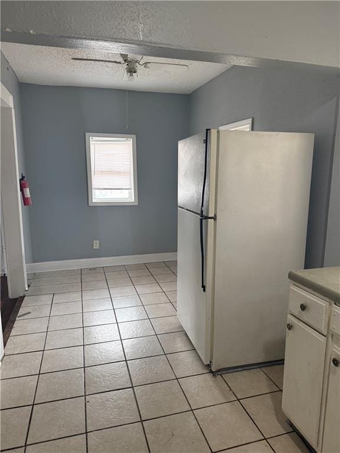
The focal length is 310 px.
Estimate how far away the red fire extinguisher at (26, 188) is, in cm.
356.6
